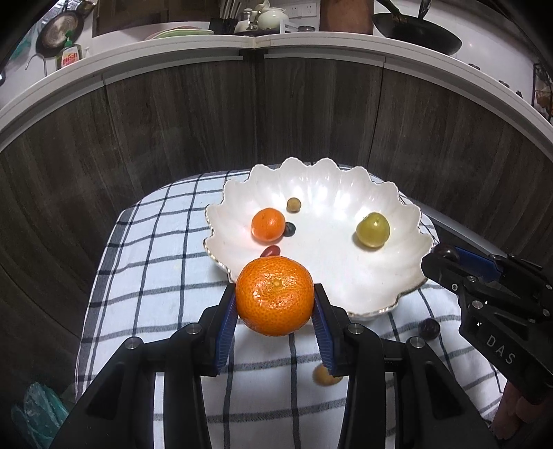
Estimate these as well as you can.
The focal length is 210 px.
Input: Which side of the image, left or right, is farther from the scalloped bowl @ (397, 276)? Return JSON.
Output: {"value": "left"}
Input: To hold on to the part of the scalloped bowl @ (397, 276) with a single half-width crop, which side should I cut away, left or right? Return JSON.
Output: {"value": "left"}
